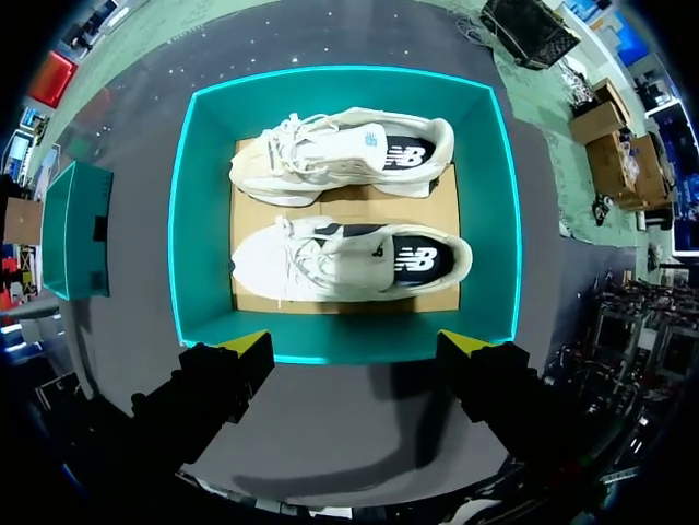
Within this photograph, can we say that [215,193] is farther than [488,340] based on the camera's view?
Yes

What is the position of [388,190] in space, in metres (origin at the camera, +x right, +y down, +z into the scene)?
(0.046, -0.084, 0.311)

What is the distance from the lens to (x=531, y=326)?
34.7 cm

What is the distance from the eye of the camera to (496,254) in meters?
0.24

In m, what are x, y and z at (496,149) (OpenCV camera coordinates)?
(0.165, -0.119, 0.214)

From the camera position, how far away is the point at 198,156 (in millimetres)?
217

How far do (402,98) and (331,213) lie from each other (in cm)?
18.6

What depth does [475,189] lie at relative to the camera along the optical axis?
0.28 m

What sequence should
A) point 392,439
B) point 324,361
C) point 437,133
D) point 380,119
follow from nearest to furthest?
point 324,361
point 437,133
point 380,119
point 392,439

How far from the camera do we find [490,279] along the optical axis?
24.9 centimetres

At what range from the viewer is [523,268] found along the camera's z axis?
0.34 m

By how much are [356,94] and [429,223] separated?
0.680ft

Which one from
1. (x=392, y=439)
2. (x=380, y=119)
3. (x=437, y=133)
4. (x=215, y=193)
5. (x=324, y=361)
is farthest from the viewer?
(x=392, y=439)

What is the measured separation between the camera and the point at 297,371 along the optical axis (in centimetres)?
32.9

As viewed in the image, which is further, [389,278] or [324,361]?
[389,278]

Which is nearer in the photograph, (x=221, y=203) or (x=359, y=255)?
(x=359, y=255)

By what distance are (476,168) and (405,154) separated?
0.10 m

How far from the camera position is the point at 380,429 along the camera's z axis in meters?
0.34

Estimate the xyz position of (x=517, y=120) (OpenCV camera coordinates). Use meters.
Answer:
(0.346, -0.278, 0.344)

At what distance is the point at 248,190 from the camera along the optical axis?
0.886 feet

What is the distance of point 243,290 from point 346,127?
269 mm

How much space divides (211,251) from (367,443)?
17.13 inches

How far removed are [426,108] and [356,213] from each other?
181 mm
